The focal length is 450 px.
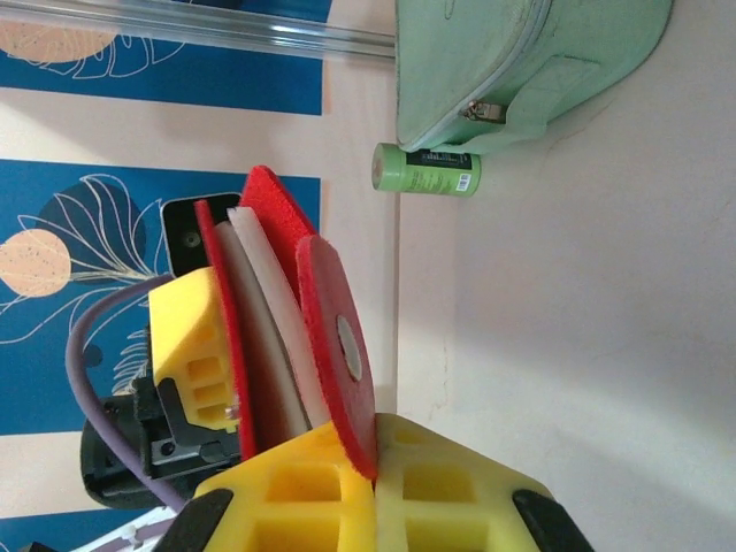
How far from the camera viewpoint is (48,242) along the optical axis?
673 millimetres

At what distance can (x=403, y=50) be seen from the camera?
1.475ft

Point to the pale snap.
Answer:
(342, 336)

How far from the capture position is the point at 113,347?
678 mm

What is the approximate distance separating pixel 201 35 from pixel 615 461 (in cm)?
78.6

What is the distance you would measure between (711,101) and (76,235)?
0.767 m

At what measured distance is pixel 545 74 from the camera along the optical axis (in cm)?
27.7

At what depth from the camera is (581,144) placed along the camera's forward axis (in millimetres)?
323

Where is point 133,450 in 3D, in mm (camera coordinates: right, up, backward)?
(-119, -89, -230)

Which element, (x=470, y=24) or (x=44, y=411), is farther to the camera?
(x=44, y=411)

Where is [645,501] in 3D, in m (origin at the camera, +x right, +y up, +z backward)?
(0.164, -0.133, -0.263)

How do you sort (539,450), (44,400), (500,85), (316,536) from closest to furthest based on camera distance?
(316,536) < (500,85) < (539,450) < (44,400)

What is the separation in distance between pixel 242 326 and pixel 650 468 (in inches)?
10.09

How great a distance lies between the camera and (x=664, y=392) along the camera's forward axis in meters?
0.253

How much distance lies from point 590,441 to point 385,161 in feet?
0.987

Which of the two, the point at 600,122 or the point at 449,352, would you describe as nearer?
the point at 600,122

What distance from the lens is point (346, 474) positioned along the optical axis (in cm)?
6.9

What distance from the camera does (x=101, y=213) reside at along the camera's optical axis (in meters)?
0.691
